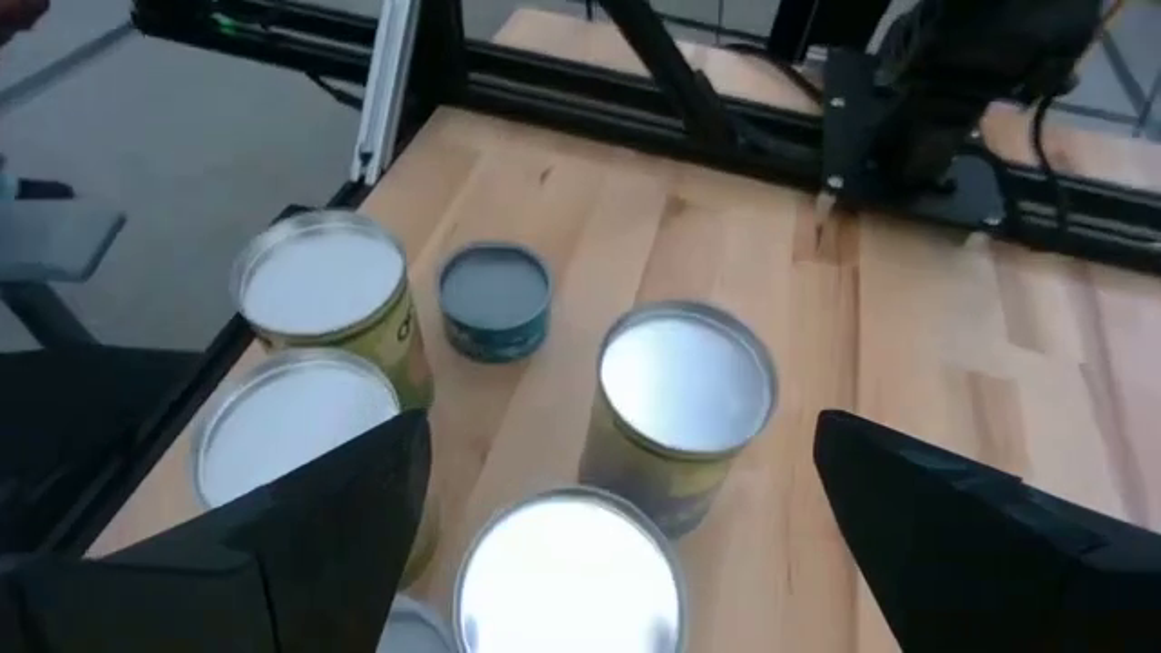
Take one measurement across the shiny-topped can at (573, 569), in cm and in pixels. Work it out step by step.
Physical size ≈ 6.5 cm
Opposite edges: (459, 569), (679, 569)
Size in the image = 679 - 459 = 220 px
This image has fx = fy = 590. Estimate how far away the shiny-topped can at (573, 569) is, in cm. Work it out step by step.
Depth = focal length × physical size / size in the image = 590 × 6.5 / 220 = 17.4 cm
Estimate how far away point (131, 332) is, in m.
1.294
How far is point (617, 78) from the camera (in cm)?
48.5
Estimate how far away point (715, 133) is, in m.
0.433
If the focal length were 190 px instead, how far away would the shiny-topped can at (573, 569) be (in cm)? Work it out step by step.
Depth = focal length × physical size / size in the image = 190 × 6.5 / 220 = 5.6 cm
